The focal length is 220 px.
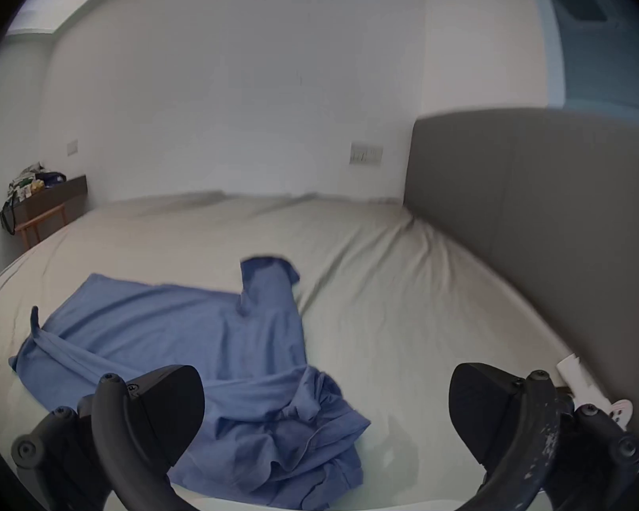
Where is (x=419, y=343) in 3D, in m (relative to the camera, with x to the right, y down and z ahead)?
(0.163, 0.146, 0.328)

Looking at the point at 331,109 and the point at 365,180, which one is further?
the point at 365,180

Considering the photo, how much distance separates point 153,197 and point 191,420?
1.532 m

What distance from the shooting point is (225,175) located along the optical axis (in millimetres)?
1148

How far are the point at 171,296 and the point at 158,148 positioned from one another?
117.6cm

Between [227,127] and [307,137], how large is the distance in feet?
1.459

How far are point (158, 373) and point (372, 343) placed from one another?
1.056 ft

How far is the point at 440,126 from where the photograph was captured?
2.532 feet

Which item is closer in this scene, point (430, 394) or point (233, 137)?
point (430, 394)

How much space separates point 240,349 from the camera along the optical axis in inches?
11.45

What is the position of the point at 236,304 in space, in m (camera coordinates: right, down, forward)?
(-0.152, 0.089, 0.384)

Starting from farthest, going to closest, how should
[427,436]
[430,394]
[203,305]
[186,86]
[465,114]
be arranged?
[186,86] → [465,114] → [203,305] → [430,394] → [427,436]

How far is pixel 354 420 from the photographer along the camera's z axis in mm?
186

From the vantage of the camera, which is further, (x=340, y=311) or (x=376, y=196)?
(x=376, y=196)

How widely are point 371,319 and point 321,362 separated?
0.426 feet

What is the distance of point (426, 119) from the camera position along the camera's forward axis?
0.881 meters

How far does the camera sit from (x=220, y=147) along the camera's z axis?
1.075 m

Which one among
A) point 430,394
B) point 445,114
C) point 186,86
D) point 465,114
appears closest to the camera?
point 430,394

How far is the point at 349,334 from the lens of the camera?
13.64 inches

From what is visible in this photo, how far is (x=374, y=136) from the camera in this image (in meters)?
1.087

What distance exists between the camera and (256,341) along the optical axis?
0.986 feet

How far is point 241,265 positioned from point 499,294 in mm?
625

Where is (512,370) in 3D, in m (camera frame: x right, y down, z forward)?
(0.321, 0.194, 0.249)
